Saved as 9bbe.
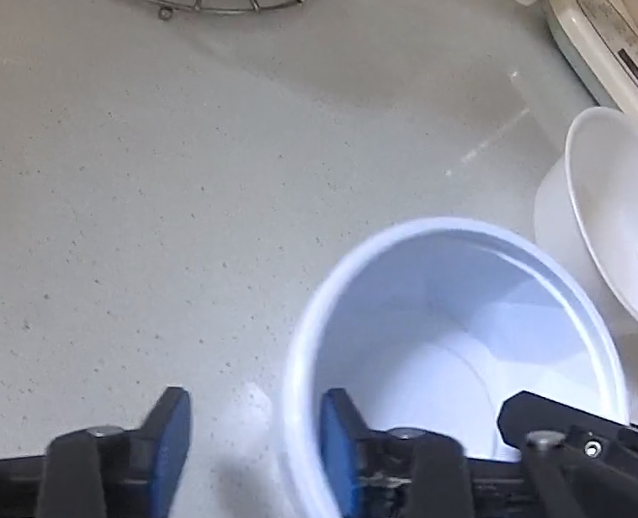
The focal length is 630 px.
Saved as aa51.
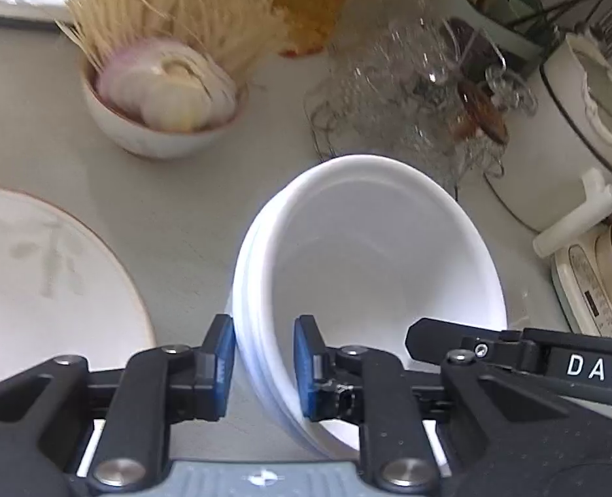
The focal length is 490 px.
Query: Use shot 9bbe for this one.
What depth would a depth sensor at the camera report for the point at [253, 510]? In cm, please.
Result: around 19.3 centimeters
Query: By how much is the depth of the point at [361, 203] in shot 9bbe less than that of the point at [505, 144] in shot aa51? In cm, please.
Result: 7.5 centimeters
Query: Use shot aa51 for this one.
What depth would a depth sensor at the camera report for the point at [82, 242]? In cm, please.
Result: around 23.6 centimeters
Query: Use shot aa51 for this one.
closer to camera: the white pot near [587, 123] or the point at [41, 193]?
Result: the point at [41, 193]
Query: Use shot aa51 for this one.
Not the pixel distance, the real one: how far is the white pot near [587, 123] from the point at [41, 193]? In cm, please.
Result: around 48.4 centimeters
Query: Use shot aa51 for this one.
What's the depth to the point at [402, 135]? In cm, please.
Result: around 35.9 centimeters
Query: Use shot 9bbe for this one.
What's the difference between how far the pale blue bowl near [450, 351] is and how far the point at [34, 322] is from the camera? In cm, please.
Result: around 2.8 centimeters
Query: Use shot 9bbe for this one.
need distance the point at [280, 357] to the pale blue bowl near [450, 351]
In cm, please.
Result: around 5.9 centimeters
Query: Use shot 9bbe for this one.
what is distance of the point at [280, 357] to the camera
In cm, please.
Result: around 21.7 centimeters
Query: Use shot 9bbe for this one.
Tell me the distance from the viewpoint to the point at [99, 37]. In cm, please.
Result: around 23.3 centimeters
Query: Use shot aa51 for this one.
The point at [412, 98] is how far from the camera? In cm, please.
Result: around 35.1 centimeters
